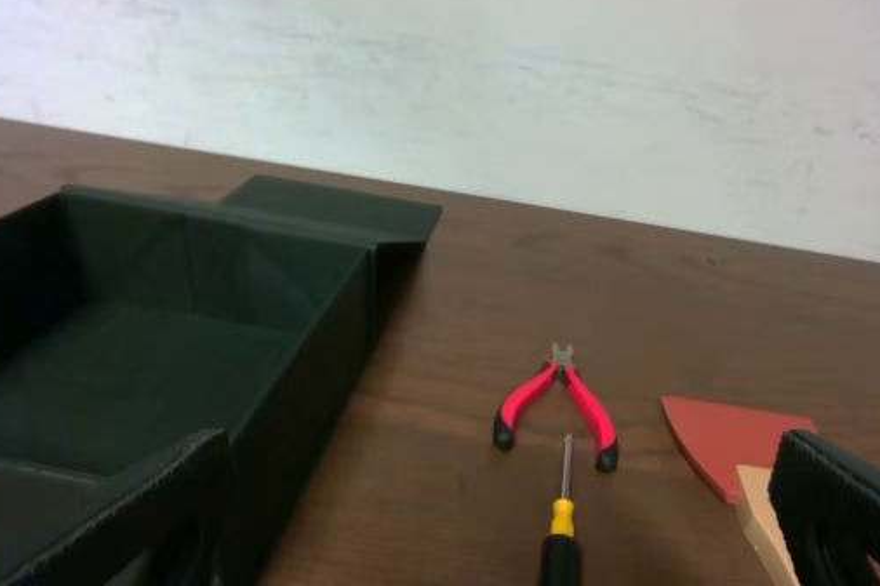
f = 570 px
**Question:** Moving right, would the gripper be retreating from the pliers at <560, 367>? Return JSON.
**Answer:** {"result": false}

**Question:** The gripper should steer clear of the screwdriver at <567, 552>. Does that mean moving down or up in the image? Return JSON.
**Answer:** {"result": "up"}

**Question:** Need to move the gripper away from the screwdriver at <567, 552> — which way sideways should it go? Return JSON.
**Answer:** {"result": "left"}

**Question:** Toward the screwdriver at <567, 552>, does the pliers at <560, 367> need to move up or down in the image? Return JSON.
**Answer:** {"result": "down"}

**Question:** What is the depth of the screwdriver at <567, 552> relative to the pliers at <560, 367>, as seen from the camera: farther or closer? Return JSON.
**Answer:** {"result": "closer"}

